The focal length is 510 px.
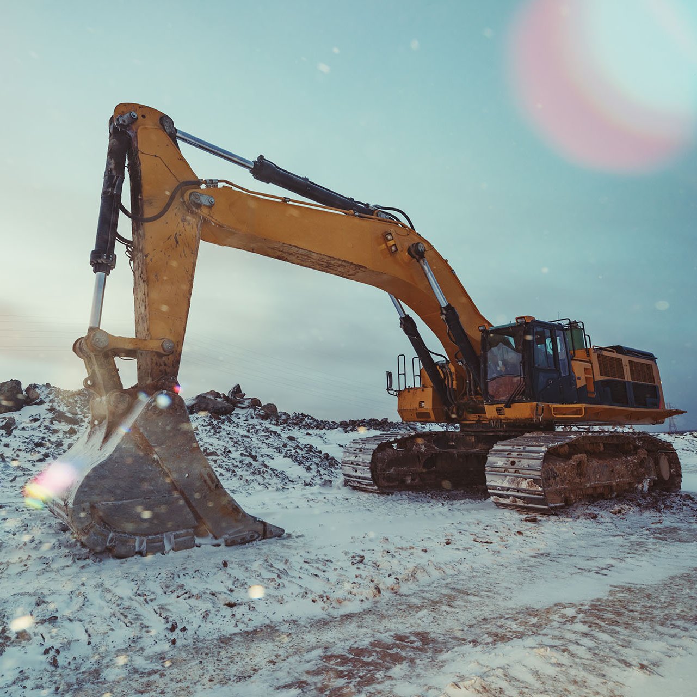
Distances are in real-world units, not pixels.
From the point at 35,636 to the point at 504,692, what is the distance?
2661 millimetres

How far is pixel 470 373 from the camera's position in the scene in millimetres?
9188

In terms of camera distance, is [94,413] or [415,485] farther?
[415,485]

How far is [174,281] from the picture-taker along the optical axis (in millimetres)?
5652

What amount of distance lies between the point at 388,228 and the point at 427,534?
4574 millimetres

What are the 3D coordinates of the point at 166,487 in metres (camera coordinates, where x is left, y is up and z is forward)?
(1.70, -1.30, 4.80)

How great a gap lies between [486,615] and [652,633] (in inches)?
38.7

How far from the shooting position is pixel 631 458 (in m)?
9.27

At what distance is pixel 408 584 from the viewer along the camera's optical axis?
4.23 m

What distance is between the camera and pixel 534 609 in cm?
356

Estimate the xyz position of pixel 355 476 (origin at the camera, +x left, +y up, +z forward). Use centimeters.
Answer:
(-13, -238, 955)

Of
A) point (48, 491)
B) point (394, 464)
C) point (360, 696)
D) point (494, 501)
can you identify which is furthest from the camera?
point (394, 464)

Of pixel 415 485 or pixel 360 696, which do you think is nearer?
pixel 360 696

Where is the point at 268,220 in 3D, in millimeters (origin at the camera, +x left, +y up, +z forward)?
(1040, 1658, 6684)

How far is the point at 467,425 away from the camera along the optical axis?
9641 millimetres

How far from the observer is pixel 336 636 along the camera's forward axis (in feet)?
10.5

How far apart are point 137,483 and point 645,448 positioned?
9208 mm

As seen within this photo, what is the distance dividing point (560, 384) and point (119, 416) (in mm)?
6794

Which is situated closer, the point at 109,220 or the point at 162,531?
the point at 162,531

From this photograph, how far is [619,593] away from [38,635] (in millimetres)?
4008

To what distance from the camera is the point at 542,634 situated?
120 inches

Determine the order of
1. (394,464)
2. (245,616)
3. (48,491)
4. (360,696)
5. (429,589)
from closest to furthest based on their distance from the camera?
(360,696) → (245,616) → (429,589) → (48,491) → (394,464)

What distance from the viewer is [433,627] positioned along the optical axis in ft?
10.8
